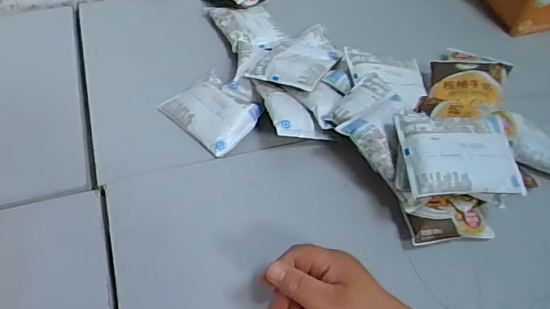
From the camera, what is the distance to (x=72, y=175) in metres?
0.58

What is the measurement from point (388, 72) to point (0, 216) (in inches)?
19.15

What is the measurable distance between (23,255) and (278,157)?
29.3 cm

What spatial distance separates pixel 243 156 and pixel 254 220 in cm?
8.5

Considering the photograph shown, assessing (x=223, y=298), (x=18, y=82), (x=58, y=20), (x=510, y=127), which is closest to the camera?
(x=223, y=298)

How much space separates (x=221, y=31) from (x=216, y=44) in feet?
0.13

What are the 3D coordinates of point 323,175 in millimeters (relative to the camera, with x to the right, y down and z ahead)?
(58, 26, 589)

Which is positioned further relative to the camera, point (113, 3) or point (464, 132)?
point (113, 3)

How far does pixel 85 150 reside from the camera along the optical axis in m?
0.60

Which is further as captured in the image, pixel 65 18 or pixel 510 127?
pixel 65 18

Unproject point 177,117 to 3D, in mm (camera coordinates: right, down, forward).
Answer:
(-129, -49, 646)

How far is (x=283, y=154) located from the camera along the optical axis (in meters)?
0.59

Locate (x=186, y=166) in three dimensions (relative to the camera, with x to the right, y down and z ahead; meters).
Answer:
(-0.110, 0.015, 0.605)

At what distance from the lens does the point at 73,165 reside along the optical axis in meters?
0.59

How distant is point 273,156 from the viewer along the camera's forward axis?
588mm

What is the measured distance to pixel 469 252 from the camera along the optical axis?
0.54m

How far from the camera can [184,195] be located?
577 millimetres

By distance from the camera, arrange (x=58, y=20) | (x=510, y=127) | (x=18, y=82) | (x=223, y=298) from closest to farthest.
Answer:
(x=223, y=298)
(x=510, y=127)
(x=18, y=82)
(x=58, y=20)

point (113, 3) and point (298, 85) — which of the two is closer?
point (298, 85)

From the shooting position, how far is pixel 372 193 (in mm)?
568

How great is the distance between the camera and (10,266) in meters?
0.49

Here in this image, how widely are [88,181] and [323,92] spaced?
0.999ft

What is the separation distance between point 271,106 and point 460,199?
0.802ft
